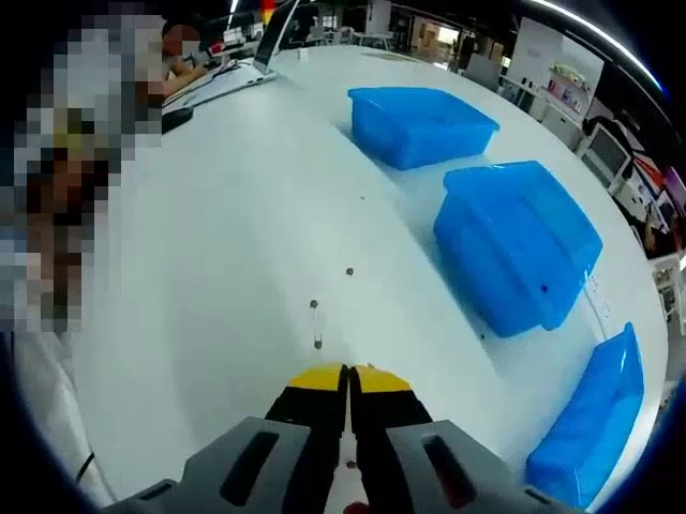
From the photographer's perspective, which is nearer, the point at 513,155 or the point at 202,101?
the point at 513,155

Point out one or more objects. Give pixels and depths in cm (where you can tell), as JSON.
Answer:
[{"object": "laptop", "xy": [257, 59]}, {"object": "dark mouse", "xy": [177, 116], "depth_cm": 29.7}]

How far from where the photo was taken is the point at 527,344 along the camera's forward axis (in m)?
0.127

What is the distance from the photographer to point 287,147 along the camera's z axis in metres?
0.237

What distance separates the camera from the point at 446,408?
108 millimetres

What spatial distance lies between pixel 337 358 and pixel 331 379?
4.0 centimetres

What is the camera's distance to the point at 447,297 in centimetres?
14.8

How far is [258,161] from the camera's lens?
0.732ft

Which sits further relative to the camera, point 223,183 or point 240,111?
point 240,111

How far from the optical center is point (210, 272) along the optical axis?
15.2 cm

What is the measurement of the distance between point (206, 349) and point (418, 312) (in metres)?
0.145

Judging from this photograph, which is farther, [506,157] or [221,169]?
[506,157]

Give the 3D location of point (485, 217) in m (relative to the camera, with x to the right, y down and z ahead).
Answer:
(0.083, -0.025, 0.117)

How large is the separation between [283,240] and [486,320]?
0.162 m

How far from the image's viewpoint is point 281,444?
0.152ft

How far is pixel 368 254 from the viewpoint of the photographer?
0.539 feet

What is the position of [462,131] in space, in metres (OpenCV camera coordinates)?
(0.125, -0.139, 0.196)
